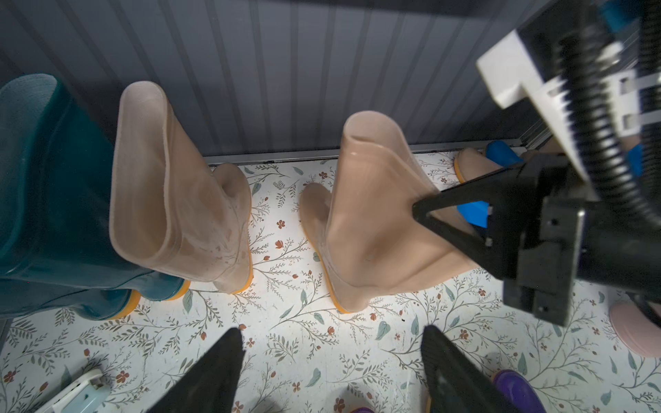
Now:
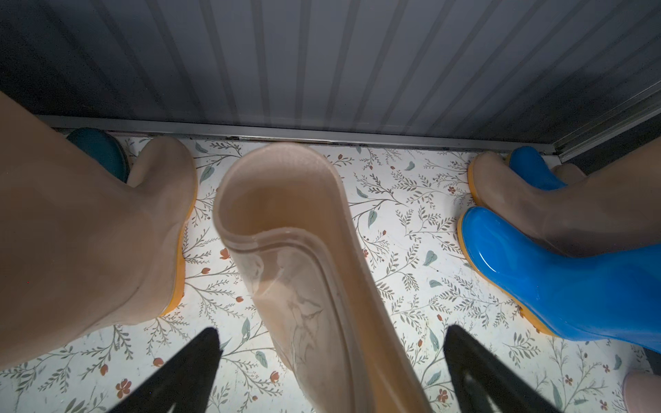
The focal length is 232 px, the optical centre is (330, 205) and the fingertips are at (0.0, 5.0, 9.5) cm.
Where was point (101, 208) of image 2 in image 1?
[217, 199]
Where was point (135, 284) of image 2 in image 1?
[235, 255]
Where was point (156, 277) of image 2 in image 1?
[242, 255]
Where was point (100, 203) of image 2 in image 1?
[217, 196]
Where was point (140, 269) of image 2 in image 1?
[235, 246]
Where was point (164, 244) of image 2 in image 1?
[242, 234]
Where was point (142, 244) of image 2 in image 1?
[234, 229]
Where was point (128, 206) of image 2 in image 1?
[226, 202]
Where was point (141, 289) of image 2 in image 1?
[237, 259]
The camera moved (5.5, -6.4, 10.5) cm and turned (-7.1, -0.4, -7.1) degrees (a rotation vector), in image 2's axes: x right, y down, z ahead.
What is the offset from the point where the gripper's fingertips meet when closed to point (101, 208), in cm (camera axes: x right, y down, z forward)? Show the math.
Match in image 1: (217, 199)
Lens distortion: small
With the camera's turn undone = (217, 199) rotated by (7.1, 0.4, 7.1) degrees = (221, 156)
Shift in x = 221 - 101 = 120 px
Pixels from centre = 221 - 330 = -109 px
Depth = (focal length · move right - pixels from centre · move ahead) / shift = (232 · 5.5 - (-109) · 10.5) / 120 = (1276 - (-1144.5)) / 120 = 2420.5 / 120 = 20.2 cm
Right of the camera = (x - centre x) · depth / focal length = (101 - 330) · 20.2 / 232 = -19.9 cm
Down from the camera = (y - centre y) · depth / focal length = (208 - 205) · 20.2 / 232 = 0.3 cm
From the fingertips = (right, down, depth) - fingertips = (-19.9, 0.3, 20.2) - (0.0, 5.0, 9.5) = (-19.9, -4.7, 10.7) cm
Between the fingers? no
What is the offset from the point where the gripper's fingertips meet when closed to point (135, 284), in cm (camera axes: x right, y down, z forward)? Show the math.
Match in image 1: (235, 255)
Lens distortion: small
With the camera's turn undone = (235, 255) rotated by (7.1, 0.4, 7.1) degrees = (235, 214)
Shift in x = 235 - 135 = 100 px
Pixels from centre = 235 - 330 = -95 px
Depth = (focal length · move right - pixels from centre · move ahead) / shift = (232 · 5.5 - (-95) · 10.5) / 100 = (1276 - (-997.5)) / 100 = 2273.5 / 100 = 22.7 cm
Right of the camera ≈ -19.1 cm
Down from the camera ≈ 7.3 cm
From the fingertips = (right, down, depth) - fingertips = (-19.1, 7.3, 22.7) - (0.0, 5.0, 9.5) = (-19.1, 2.3, 13.2) cm
Between the fingers? no
